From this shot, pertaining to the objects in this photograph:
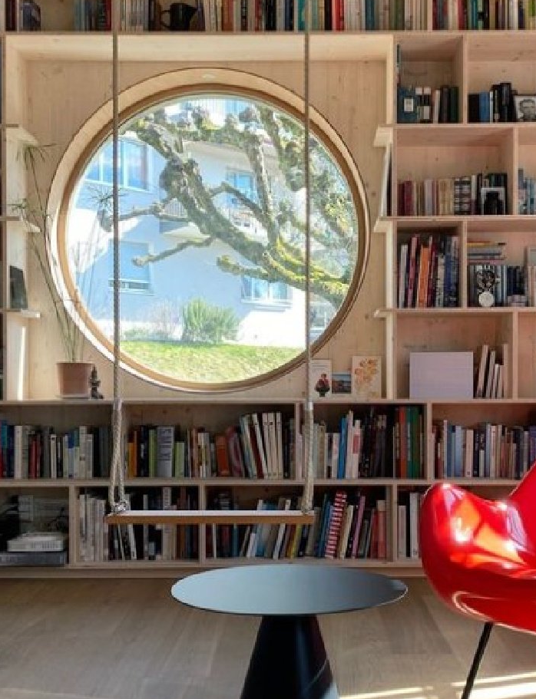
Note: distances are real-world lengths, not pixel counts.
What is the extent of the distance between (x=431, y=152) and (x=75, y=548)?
261cm

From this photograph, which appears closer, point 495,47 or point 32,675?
point 32,675

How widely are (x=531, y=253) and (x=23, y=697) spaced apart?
10.8 ft

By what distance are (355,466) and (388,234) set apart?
1.15 meters

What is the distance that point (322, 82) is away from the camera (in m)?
5.66

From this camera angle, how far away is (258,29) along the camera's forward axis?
17.2 feet

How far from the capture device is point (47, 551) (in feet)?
16.9

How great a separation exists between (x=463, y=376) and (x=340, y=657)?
72.3 inches

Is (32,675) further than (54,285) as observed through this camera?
No

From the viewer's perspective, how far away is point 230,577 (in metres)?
2.78

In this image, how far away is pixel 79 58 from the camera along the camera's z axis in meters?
5.58

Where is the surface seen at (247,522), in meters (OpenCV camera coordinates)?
(-0.06, 0.47, 2.99)

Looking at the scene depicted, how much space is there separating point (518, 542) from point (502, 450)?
1784mm

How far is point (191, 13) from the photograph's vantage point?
5280 millimetres

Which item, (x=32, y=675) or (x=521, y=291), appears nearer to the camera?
(x=32, y=675)

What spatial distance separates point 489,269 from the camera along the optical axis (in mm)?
5255

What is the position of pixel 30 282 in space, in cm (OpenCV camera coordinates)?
(-122, -34, 564)

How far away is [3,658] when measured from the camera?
12.4 ft

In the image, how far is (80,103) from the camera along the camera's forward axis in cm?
565

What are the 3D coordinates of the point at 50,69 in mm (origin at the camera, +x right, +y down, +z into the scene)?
(-1120, -1443, 5637)

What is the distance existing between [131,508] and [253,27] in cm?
239
